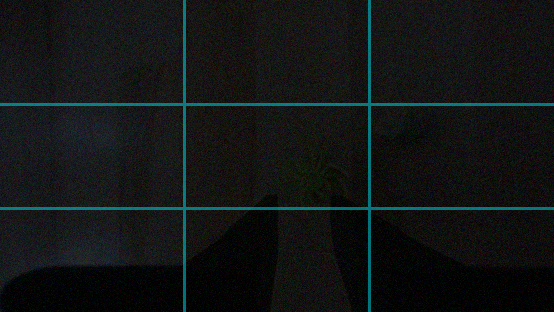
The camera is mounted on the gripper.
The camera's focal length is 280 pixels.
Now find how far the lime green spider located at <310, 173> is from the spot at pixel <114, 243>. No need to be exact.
122 mm.
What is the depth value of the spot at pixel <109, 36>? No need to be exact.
162 mm.
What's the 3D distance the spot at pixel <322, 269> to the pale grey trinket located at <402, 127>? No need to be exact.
68 mm.
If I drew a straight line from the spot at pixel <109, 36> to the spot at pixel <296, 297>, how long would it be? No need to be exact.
174 mm.
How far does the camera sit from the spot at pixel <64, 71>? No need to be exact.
174 mm.
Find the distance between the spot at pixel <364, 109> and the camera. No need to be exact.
116 mm.
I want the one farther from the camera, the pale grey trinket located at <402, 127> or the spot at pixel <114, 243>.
The spot at pixel <114, 243>.
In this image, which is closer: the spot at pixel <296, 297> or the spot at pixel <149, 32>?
The spot at pixel <296, 297>.
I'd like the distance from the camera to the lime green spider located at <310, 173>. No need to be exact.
123 mm.
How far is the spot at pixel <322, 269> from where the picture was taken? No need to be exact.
122 mm.
